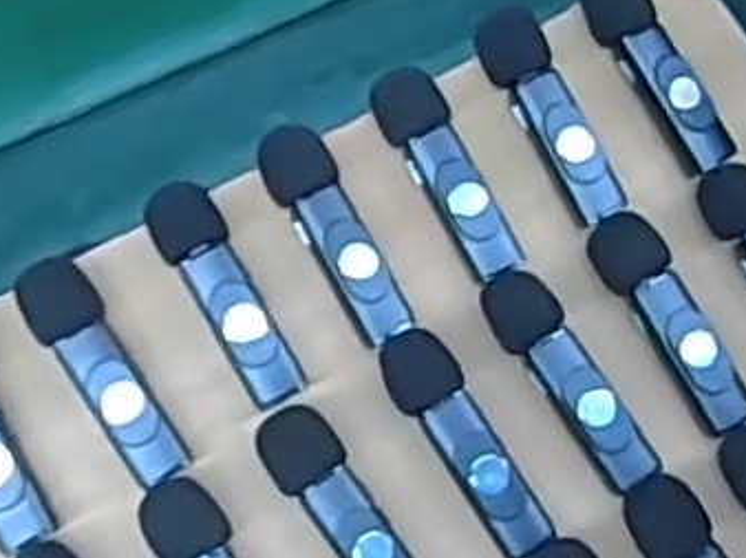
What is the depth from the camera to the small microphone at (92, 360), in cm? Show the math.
Edge pixels: (38, 265), (161, 482)
Physical size parallel to the image plane ≈ 6.5 cm
Apparent size = √((161 − 38)² + (482 − 265)²) = 249 px
Focal length ≈ 1270 px
Depth = focal length × physical size / apparent size = 1270 × 6.5 / 249 = 33.2 cm
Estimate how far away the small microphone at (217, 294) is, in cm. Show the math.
Edge pixels: (165, 189), (286, 401)
Physical size parallel to the image plane ≈ 6.6 cm
Apparent size = √((286 − 165)² + (401 − 189)²) = 244 px
Depth = focal length × physical size / apparent size = 1270 × 6.6 / 244 = 34.4 cm
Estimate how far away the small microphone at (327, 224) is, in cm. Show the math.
Edge pixels: (276, 129), (386, 341)
Physical size parallel to the image plane ≈ 6.5 cm
Apparent size = √((386 − 276)² + (341 − 129)²) = 239 px
Depth = focal length × physical size / apparent size = 1270 × 6.5 / 239 = 34.5 cm
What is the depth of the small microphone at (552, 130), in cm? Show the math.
Edge pixels: (497, 16), (601, 222)
Physical size parallel to the image plane ≈ 6.6 cm
Apparent size = √((601 − 497)² + (222 − 16)²) = 231 px
Depth = focal length × physical size / apparent size = 1270 × 6.6 / 231 = 36.3 cm
